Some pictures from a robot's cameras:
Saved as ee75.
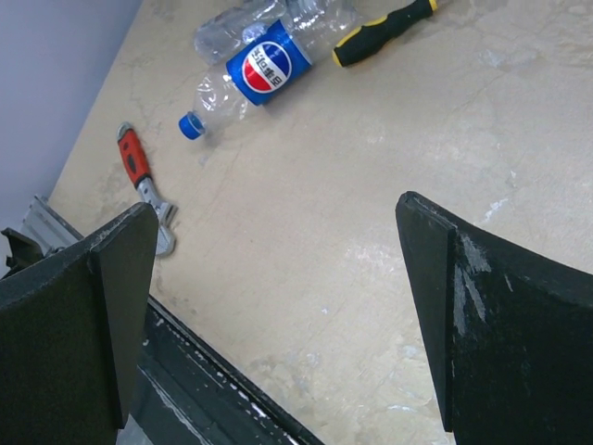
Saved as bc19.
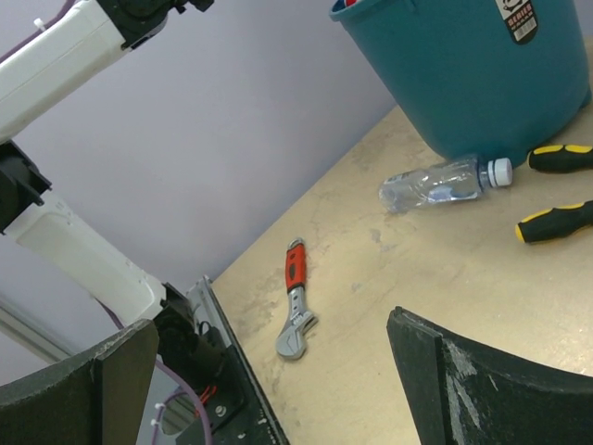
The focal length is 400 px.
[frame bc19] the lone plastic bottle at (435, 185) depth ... 518 mm
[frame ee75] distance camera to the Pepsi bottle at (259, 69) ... 421 mm
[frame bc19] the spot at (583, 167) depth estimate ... 443 mm
